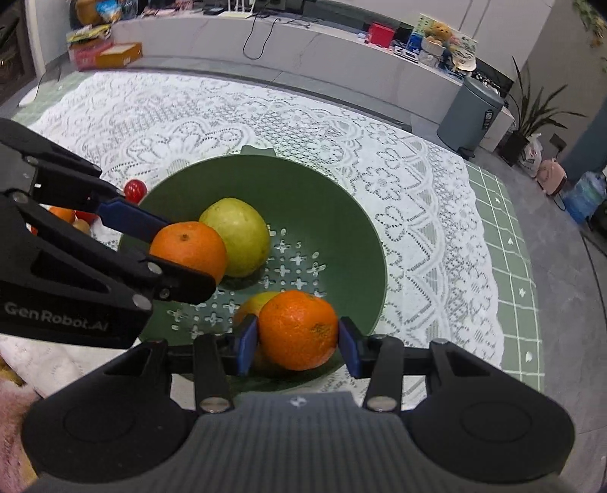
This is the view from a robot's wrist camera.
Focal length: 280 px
- How far away from the viewer does the spot at pixel (476, 137) sit?
[A] 48 inches
[B] 28 inches
[C] 10 inches
[D] 16 inches
- [A] 48 inches
- Measure the spot at pixel (348, 200) to the spot at pixel (300, 467), straight line.
[A] 4 inches
[B] 17 inches
[C] 9 inches
[D] 35 inches
- [C] 9 inches
- How long would a straight line from the spot at pixel (208, 358) to the spot at pixel (476, 137) be?
[A] 64 inches
[B] 107 inches
[C] 38 inches
- [A] 64 inches
